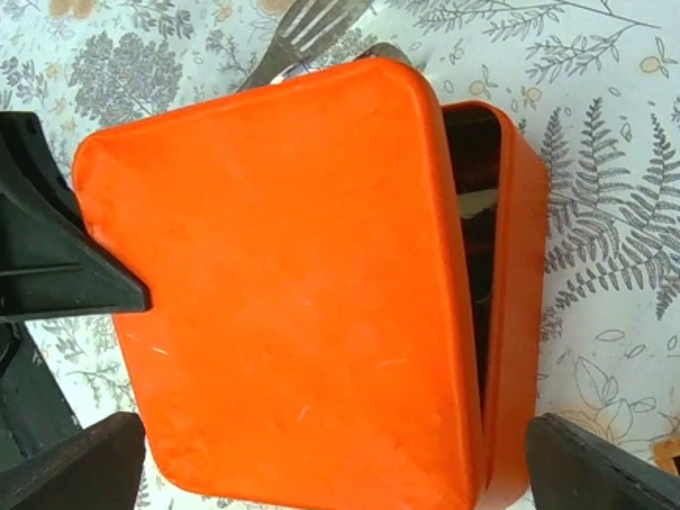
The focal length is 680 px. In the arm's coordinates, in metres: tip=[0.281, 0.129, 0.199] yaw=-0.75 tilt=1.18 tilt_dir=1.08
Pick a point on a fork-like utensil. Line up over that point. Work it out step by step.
Fork-like utensil: pixel (329, 7)
Going straight down, the gripper lands at: (569, 466)
Offset right in the image ≈ -0.128 m
Offset up in the image ≈ 0.300 m
Image right, in the arm's axes = (cos(yaw), sin(yaw)) = (cos(-0.75), sin(-0.75)) = (0.732, -0.682)
Image up, in the arm's axes = (-sin(yaw), cos(yaw)) = (0.682, 0.732)
Move = offset right × image right + offset up × image up = -0.128 × (0.732, -0.682) + 0.300 × (0.682, 0.732) = (0.111, 0.307) m
Goal = tip + move = (0.281, 0.129) + (0.111, 0.307) = (0.392, 0.436) m
Distance to move = √(0.111² + 0.307²) = 0.326 m
Lined up before the move (within 0.02 m)? 0.326 ≥ 0.02, so no
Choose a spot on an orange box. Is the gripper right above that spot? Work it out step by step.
Orange box: pixel (269, 196)
Going straight down, the gripper lands at: (569, 466)
Offset right in the image ≈ -0.078 m
Offset up in the image ≈ 0.104 m
Image right, in the arm's axes = (cos(yaw), sin(yaw)) = (cos(-0.75), sin(-0.75)) = (0.732, -0.682)
Image up, in the arm's axes = (-sin(yaw), cos(yaw)) = (0.682, 0.732)
Move = offset right × image right + offset up × image up = -0.078 × (0.732, -0.682) + 0.104 × (0.682, 0.732) = (0.014, 0.129) m
Goal = tip + move = (0.281, 0.129) + (0.014, 0.129) = (0.295, 0.258) m
Distance to move = √(0.014² + 0.129²) = 0.130 m
Lined up (within 0.02 m)? 0.130 ≥ 0.02, so no
